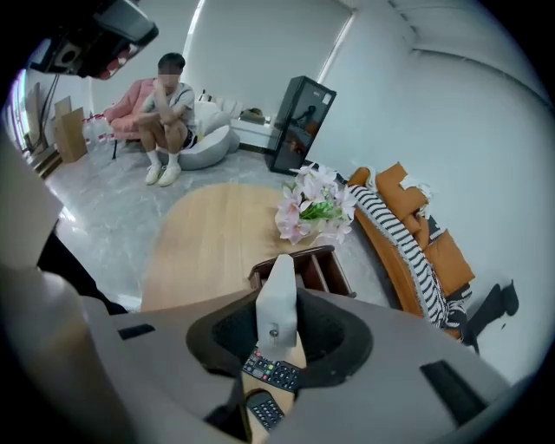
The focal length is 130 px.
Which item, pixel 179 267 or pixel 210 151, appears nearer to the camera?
pixel 179 267

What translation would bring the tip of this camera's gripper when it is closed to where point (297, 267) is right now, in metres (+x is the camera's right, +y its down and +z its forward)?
(0.041, 0.032, 0.132)

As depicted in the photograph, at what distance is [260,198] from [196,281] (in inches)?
12.54

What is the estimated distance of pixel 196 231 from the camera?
0.293 metres

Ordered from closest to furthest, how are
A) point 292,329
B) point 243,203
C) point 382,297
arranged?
point 292,329
point 243,203
point 382,297

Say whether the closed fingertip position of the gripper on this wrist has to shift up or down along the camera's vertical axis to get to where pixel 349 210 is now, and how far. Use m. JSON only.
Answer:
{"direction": "up", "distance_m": 0.081}

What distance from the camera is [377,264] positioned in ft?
3.615

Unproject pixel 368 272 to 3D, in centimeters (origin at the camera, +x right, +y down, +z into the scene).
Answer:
(79.6, 44.9, 100.1)

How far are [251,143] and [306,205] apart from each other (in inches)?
72.58

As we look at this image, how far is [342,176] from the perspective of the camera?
7.113 ft

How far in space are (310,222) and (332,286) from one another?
0.439ft

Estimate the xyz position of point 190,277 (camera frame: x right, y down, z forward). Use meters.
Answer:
(-0.180, 0.112, 0.225)

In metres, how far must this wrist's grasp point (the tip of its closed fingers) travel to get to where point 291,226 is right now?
0.172

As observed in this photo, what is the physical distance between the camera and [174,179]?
37.55 inches

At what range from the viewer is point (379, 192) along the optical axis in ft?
3.760

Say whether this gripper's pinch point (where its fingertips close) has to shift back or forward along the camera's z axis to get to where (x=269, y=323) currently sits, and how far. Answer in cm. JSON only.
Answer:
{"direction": "back", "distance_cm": 3.3}

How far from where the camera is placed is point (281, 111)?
1.258 metres

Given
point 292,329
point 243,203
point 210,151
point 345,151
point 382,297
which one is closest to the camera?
point 292,329

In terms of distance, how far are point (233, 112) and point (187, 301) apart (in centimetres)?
199.7

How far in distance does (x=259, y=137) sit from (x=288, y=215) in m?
1.805

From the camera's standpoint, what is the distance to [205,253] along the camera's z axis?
0.268m

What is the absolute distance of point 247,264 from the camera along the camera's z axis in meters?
0.286

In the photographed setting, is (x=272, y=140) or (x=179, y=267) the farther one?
(x=272, y=140)

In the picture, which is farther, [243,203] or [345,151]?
[345,151]

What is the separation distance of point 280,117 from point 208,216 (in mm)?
1547

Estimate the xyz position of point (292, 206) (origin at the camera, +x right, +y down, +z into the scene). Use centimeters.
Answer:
(2.8, -3.3, 26.8)

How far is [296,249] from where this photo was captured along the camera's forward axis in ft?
1.171
